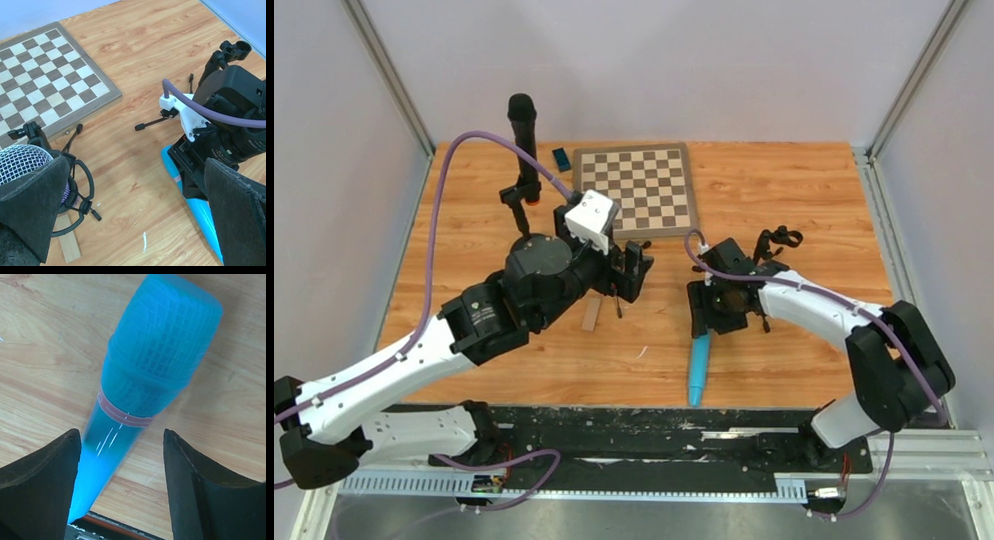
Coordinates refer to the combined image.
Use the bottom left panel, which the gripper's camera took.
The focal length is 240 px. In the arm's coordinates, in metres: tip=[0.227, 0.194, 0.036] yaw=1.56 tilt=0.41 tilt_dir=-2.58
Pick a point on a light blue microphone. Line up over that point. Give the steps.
Light blue microphone: pixel (145, 379)
Going straight down, the gripper lands at: (118, 434)
Gap right in the image ≈ 0.019 m
Gap up in the image ≈ 0.046 m
Image right, in the arm's axes = (cos(yaw), sin(yaw)) = (cos(1.56), sin(1.56)) = (0.011, 1.000)
Image up, in the arm's axes = (-sin(yaw), cos(yaw)) = (-1.000, 0.011)
Move = gap right × image right + gap up × image up = 0.019 × (0.011, 1.000) + 0.046 × (-1.000, 0.011) = (-0.046, 0.020) m
New position = tip + move = (0.227, 0.194) + (-0.046, 0.020) = (0.181, 0.214) m
Length of the move = √((-0.046)² + 0.020²) = 0.050 m
Lined up before the move (within 0.02 m)? 0.050 ≥ 0.02, so no
